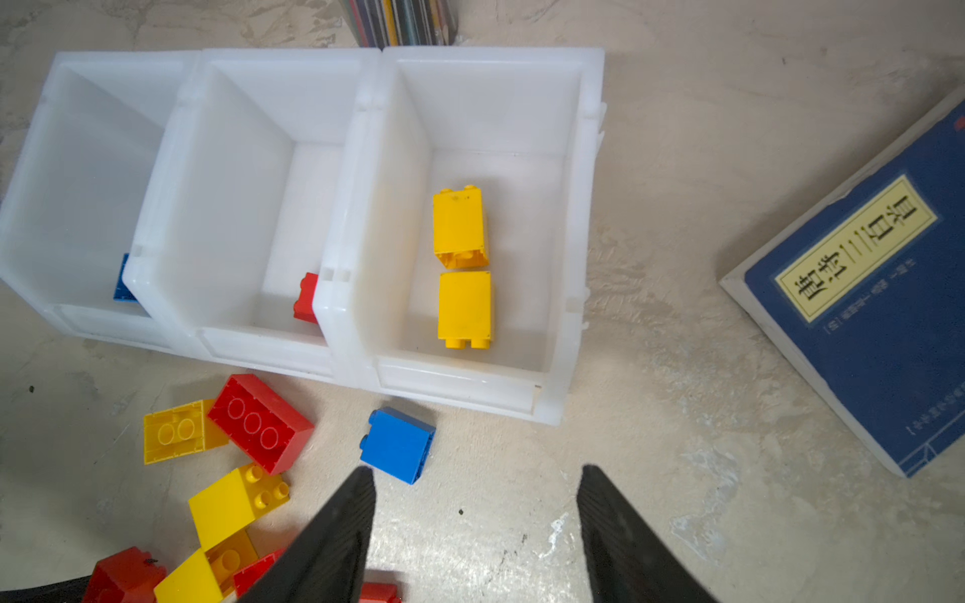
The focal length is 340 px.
**Locate the yellow lego at pixel [460, 245] first; is the red oblong lego at pixel [269, 430] on its left or right side in the image?**
Left.

**To get the blue lego at pixel [397, 442] to the yellow lego at pixel [460, 245], which way does it have to go in the frame: down or up?**
Up.

**What camera-frame translation would place the red oblong lego at pixel [269, 430] exactly where the blue lego at pixel [397, 442] is (left/right, up/down, forward/back)? Answer in centimetres.**
Right: 8.8cm, down: 0.4cm, back: 1.0cm.

**Is the blue lego at pixel [397, 442] too wide to be grasped by fingers that can open only to 9cm? Yes or no?**
No.

